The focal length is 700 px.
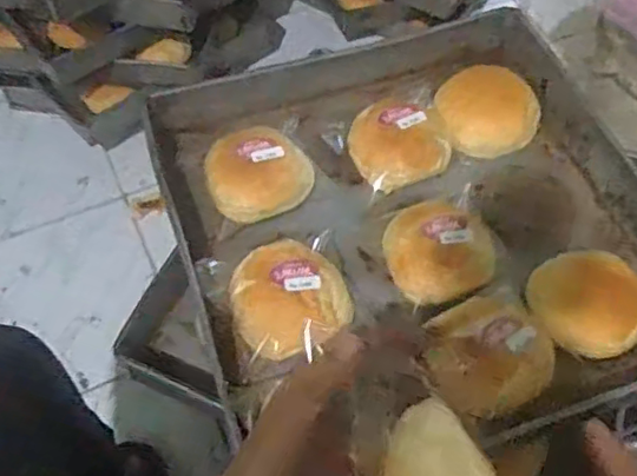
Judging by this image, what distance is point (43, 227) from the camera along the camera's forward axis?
3.582 feet

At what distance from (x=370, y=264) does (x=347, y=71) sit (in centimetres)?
22.7

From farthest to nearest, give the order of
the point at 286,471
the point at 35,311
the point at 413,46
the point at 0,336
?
1. the point at 35,311
2. the point at 413,46
3. the point at 0,336
4. the point at 286,471

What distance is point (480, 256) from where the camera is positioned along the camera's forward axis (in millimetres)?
600

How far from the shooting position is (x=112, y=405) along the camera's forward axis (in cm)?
95.3

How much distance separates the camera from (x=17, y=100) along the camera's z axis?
1173 mm

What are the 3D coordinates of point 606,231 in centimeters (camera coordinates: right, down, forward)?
(27.7, -0.6, 66.0)

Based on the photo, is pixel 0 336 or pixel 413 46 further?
pixel 413 46

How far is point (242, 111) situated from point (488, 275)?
296mm

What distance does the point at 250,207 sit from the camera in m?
0.62

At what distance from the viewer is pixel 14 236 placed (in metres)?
1.08

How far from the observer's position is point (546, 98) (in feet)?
2.26

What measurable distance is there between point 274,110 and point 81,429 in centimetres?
35.3

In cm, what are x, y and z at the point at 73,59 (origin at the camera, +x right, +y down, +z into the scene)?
(-36.2, -26.5, 103.1)

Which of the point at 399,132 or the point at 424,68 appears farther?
the point at 424,68

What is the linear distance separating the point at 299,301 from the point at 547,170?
0.909 feet

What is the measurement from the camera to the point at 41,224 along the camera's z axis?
3.591ft

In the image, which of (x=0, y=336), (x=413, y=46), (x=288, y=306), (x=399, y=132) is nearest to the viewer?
(x=0, y=336)

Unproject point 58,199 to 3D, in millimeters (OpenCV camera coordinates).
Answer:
(-409, -62, 1111)

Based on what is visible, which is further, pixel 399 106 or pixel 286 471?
pixel 399 106

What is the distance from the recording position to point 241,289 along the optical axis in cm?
57.0

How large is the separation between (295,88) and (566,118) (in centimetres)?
27.6

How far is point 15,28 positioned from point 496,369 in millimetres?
897
